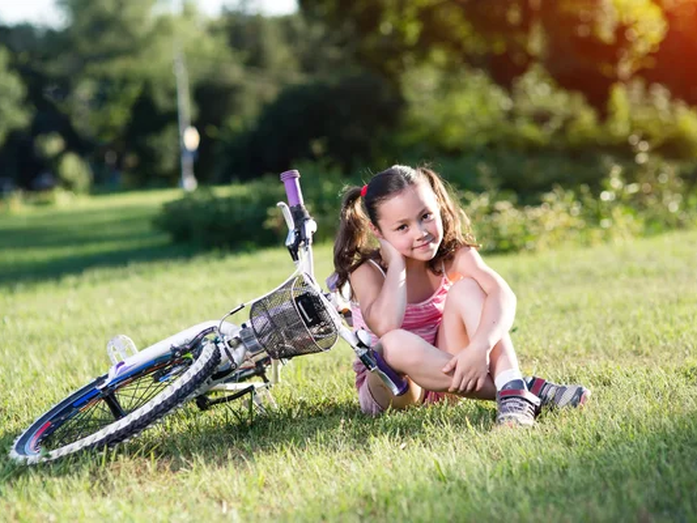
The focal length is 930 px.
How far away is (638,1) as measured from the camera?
21868 millimetres

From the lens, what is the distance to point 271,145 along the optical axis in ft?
69.7

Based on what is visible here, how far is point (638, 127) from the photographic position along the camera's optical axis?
17879 millimetres

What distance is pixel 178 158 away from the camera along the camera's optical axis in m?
47.7

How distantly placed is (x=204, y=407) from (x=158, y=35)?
49.7 metres

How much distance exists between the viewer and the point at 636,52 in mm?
23745

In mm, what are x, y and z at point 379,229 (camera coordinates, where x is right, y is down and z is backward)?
(123, -125, -3629)

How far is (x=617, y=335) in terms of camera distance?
16.1 feet

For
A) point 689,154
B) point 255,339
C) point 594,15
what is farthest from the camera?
point 594,15

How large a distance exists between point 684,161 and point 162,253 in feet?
32.5

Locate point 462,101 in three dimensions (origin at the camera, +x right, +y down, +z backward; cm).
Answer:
(232, -326, -1888)

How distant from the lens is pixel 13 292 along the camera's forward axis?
9.00 meters

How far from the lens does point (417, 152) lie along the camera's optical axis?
1754cm

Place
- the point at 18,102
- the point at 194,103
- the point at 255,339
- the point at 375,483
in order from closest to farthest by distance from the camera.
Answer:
the point at 375,483
the point at 255,339
the point at 18,102
the point at 194,103

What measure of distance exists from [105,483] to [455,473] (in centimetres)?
115

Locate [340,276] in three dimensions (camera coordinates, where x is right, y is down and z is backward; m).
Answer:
(-0.03, 0.06, -3.67)

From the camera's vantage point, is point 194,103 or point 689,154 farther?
point 194,103

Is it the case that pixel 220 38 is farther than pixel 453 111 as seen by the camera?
Yes

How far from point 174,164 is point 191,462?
149 ft

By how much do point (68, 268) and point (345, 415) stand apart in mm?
8137

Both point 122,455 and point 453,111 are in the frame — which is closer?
point 122,455

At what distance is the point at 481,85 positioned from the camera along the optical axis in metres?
20.4

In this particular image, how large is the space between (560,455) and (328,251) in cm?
761
